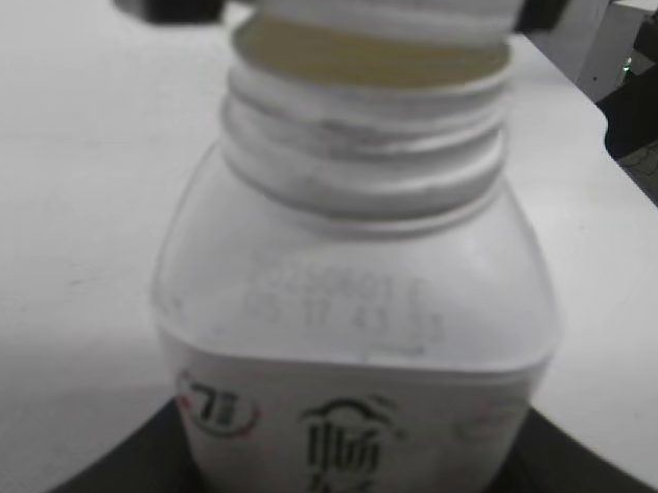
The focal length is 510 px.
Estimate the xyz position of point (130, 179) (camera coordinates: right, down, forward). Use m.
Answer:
(-0.087, -0.029, 0.224)

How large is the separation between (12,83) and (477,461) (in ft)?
1.009

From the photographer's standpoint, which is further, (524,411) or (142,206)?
(142,206)

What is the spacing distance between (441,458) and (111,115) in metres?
0.249

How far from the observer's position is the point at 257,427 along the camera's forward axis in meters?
0.075

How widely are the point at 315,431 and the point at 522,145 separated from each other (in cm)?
24.4

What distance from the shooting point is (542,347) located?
17.8cm

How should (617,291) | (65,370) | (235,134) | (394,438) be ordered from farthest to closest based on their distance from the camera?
(235,134), (617,291), (65,370), (394,438)

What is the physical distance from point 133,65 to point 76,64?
0.103 ft

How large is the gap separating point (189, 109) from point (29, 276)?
132mm

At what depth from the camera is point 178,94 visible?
28.7 centimetres

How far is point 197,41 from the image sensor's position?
1.143 feet

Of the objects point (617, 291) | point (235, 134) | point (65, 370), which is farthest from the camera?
point (235, 134)

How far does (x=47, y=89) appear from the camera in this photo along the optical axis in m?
0.279

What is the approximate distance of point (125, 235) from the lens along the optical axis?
19.7 cm

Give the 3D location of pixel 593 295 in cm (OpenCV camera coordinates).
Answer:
(10.0, 1.8, 19.5)

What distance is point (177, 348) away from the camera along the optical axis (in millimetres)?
156

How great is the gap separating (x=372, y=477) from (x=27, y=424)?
109 millimetres

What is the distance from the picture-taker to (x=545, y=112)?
309 millimetres

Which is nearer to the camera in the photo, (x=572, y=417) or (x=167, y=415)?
(x=167, y=415)

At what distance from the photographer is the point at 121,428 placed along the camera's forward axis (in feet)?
0.461

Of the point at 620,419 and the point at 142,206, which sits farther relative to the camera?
the point at 142,206

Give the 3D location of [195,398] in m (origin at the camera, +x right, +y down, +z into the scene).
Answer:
(-0.021, 0.024, 0.083)
